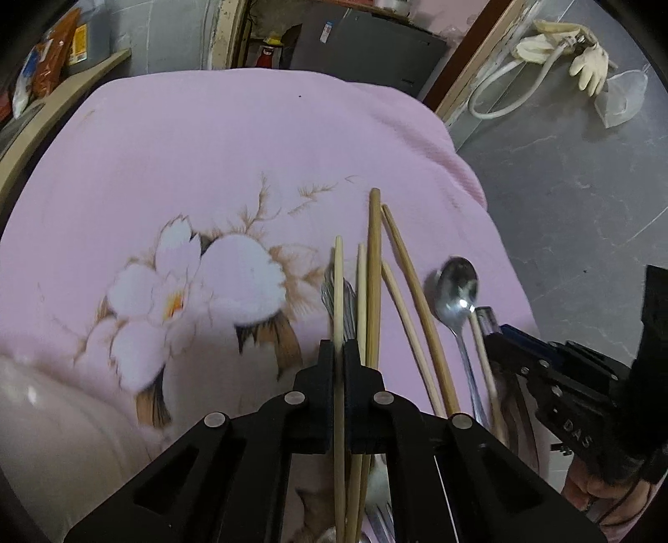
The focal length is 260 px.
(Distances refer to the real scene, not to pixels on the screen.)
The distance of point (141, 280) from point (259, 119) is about 16 centimetres.
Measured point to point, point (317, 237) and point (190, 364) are 10 centimetres apart.
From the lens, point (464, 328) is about 16 centimetres away.
